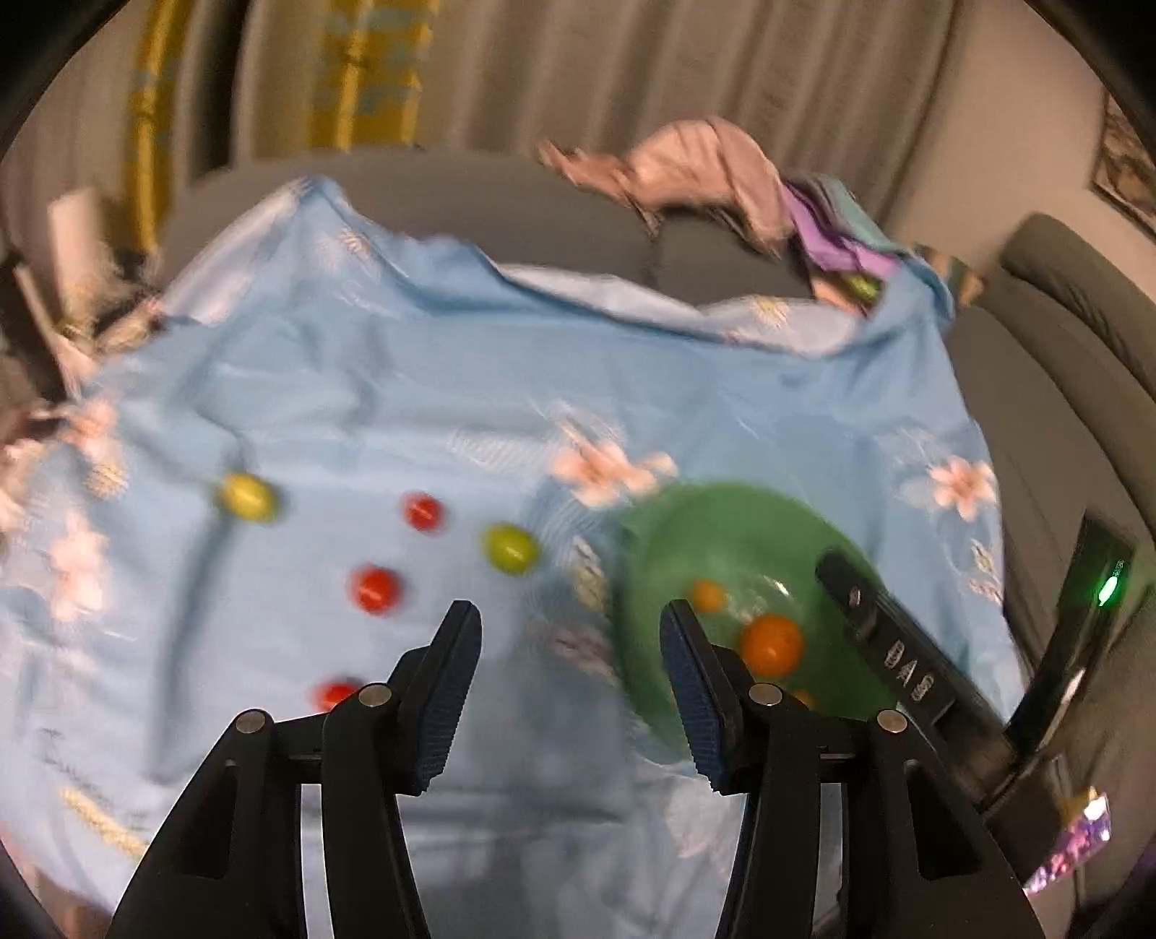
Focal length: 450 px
Check whether the width of the green fruit is under 20 mm. True or false?
false
Checking: how far is the bowl from my camera right now (millimetres)? Tell me briefly.
Around 312 mm.
Guess how far the green fruit is from the lens. I need it in millimetres. Answer in a sentence.
Its depth is about 292 mm.
